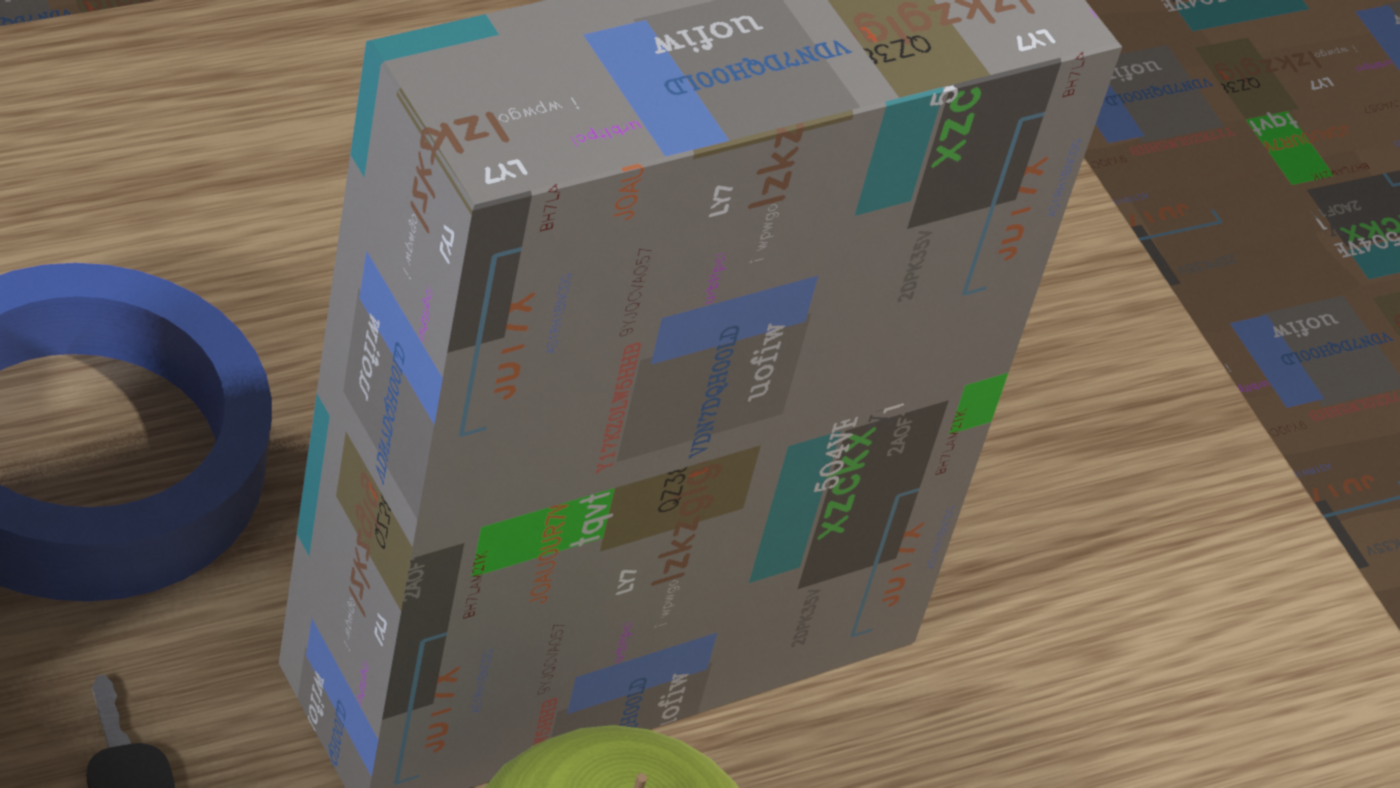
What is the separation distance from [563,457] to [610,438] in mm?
12

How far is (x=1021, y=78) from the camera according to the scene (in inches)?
33.04

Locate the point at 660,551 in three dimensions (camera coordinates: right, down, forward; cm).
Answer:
(-1.0, 3.9, 91.6)

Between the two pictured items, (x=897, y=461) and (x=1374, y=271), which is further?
(x=1374, y=271)

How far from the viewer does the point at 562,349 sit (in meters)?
0.83

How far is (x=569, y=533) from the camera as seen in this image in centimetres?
89.0

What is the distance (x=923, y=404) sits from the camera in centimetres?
92.4

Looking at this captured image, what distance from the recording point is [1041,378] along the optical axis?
1.09m

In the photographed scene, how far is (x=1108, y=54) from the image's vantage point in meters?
0.85

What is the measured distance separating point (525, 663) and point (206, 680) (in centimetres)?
9.6

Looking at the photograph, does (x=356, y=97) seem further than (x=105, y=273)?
Yes

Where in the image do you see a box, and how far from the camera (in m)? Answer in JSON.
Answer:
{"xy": [662, 355], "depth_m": 0.852}

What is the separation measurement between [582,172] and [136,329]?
10.67 inches

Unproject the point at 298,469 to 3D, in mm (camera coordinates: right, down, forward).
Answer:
(-112, 21, 1020)

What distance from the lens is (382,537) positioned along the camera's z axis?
2.880ft

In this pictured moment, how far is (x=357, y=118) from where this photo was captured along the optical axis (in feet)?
2.70

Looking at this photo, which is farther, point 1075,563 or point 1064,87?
point 1075,563

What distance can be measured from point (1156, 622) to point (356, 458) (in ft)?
0.88
